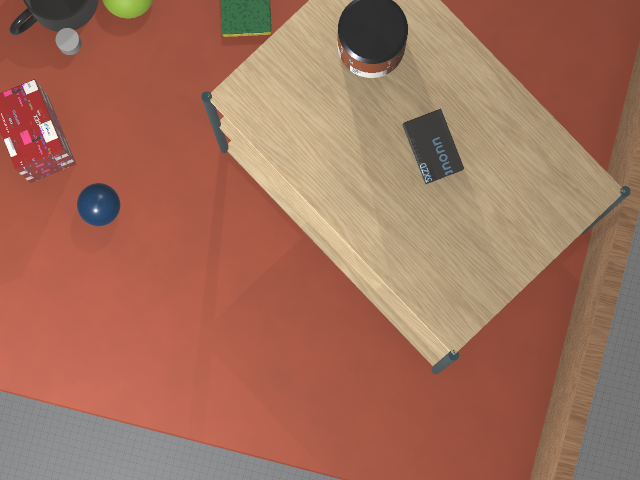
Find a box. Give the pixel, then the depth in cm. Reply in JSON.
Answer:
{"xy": [433, 146], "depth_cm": 276.2}

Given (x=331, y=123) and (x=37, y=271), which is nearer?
(x=331, y=123)

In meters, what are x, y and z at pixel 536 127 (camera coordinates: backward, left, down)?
(-2.787, -0.236, -0.123)

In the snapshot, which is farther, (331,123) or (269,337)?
(269,337)

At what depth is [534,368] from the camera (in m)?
3.24

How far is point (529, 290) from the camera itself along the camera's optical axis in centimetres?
324.8

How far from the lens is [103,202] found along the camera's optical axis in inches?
126.20

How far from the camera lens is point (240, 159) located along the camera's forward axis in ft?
10.66

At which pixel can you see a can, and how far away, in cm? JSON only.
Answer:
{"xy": [372, 37], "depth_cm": 268.5}

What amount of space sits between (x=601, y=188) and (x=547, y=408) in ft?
1.73

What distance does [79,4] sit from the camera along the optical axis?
327.7cm

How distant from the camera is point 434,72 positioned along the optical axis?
9.162 ft

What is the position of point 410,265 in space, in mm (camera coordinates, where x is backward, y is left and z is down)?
(-2775, -98, 28)

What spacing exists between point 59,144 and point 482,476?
2.222 feet

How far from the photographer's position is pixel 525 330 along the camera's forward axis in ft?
10.64

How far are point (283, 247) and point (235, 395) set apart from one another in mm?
197

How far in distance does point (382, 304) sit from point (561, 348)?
0.23 metres

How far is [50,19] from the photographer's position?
125.53 inches

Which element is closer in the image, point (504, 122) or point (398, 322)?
point (504, 122)
